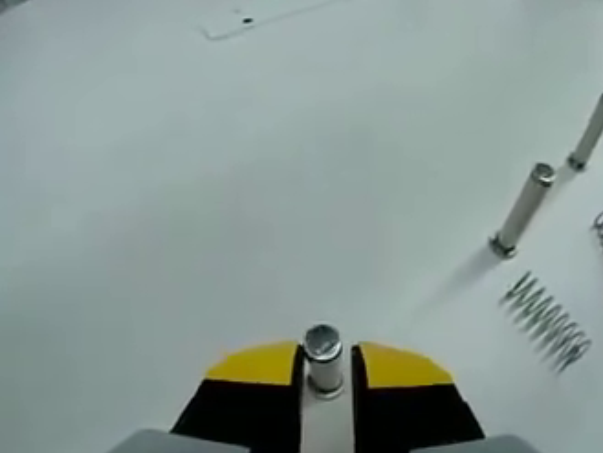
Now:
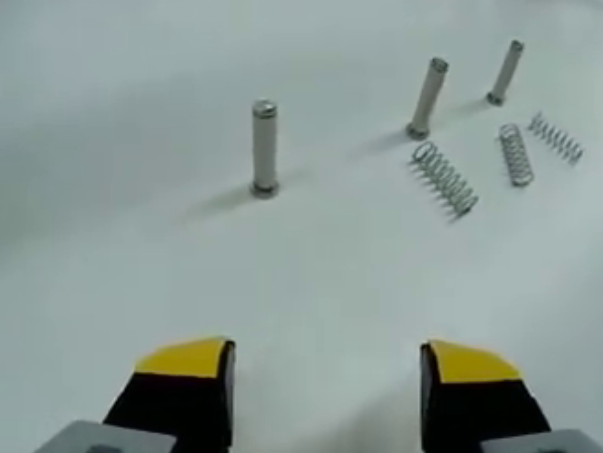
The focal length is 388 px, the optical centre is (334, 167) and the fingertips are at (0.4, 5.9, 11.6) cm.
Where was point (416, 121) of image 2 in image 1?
[505, 236]
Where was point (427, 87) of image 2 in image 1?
[523, 201]
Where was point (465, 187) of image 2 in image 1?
[569, 320]
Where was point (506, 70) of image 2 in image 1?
[593, 130]
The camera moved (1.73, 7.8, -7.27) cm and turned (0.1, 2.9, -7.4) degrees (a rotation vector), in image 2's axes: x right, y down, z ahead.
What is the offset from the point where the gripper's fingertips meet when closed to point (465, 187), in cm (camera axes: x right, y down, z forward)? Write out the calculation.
Match in image 1: (569, 320)
Lens distortion: too large to triangulate
Depth by eye ~ 23.9 cm
Right of the camera ~ 8.4 cm
Down from the camera ~ 1.3 cm
From the fingertips = (right, down, depth) - fingertips = (8.4, 1.3, 23.9) - (0.4, 5.9, 11.6) = (8.0, -4.6, 12.3) cm
Is that point where the fingertips would close? no
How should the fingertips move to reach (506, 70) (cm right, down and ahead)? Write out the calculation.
Match in image 1: (593, 130)
Lens distortion: too large to triangulate
Depth by eye ~ 29.2 cm
Right of the camera ~ 14.3 cm
Down from the camera ~ -8.0 cm
From the fingertips = (right, down, depth) - fingertips = (14.3, -8.0, 29.2) - (0.4, 5.9, 11.6) = (13.9, -13.9, 17.6) cm
Is that point where the fingertips would close? no
